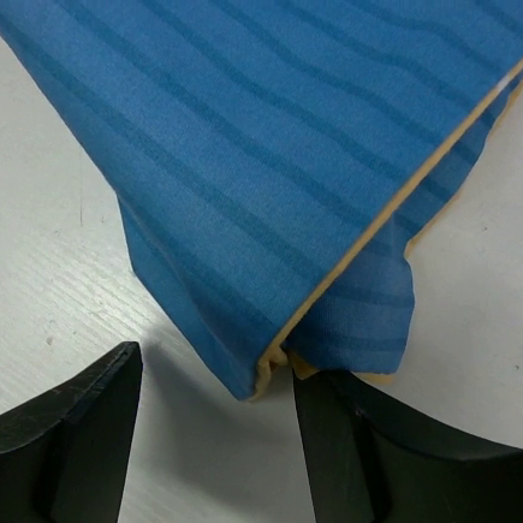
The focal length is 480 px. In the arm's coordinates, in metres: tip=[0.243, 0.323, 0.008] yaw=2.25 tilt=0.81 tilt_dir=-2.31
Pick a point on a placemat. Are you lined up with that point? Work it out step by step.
Placemat: pixel (291, 158)
Spot straight below the gripper: (214, 352)
Error right in the picture ≈ 0.024 m
Error up in the picture ≈ 0.057 m
Picture right, in the arm's axes = (cos(yaw), sin(yaw)) = (cos(2.25), sin(2.25)) = (-0.628, 0.778)
Picture up, in the arm's axes = (-sin(yaw), cos(yaw)) = (-0.778, -0.628)
Move = error right × picture right + error up × picture up = 0.024 × (-0.628, 0.778) + 0.057 × (-0.778, -0.628) = (-0.059, -0.017) m
Target = tip + move = (0.243, 0.323) + (-0.059, -0.017) = (0.184, 0.306) m
Distance to move = √((-0.059)² + (-0.017)²) = 0.061 m
Lined up (within 0.02 m)? 0.061 ≥ 0.02, so no
